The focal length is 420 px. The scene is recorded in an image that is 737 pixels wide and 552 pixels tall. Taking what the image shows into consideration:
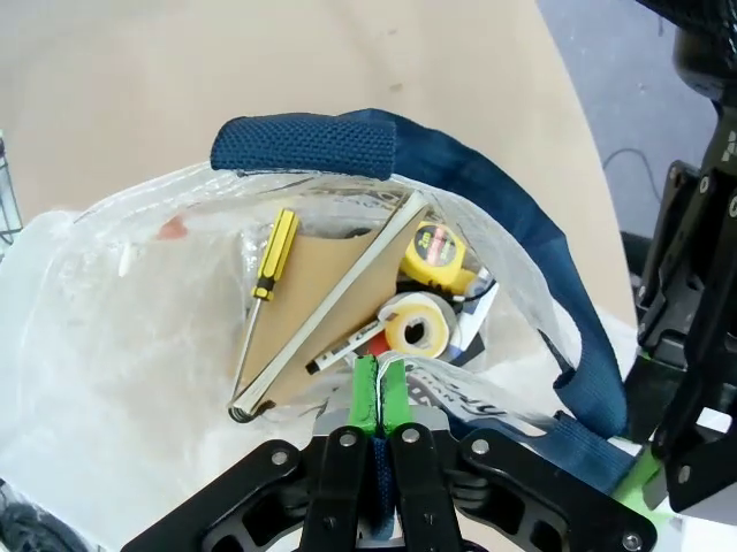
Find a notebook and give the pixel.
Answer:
(312,299)

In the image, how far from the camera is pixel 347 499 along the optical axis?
0.08 meters

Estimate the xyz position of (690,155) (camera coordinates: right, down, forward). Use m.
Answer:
(1.482, -0.593, 1.466)

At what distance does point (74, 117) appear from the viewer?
13.19 inches

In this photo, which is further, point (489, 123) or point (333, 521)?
point (489, 123)

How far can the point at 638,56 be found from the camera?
1367 millimetres

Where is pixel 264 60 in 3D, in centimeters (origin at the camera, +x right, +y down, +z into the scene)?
(-10.2, -21.7, 35.8)

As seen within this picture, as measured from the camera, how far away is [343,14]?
1.182ft

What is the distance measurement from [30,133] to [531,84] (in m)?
0.55

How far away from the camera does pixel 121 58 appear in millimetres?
334

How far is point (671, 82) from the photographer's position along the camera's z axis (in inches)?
55.25

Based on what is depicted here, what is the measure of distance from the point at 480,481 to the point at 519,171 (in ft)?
1.23

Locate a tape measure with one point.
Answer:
[443,254]

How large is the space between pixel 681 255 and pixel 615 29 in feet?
6.22

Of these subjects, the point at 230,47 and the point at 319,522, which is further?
the point at 230,47

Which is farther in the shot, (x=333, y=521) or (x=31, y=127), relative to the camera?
(x=31, y=127)

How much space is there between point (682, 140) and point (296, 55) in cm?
189.9

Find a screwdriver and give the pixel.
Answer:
[267, 282]

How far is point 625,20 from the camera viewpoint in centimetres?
133.6

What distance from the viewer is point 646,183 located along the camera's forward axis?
4.756 feet
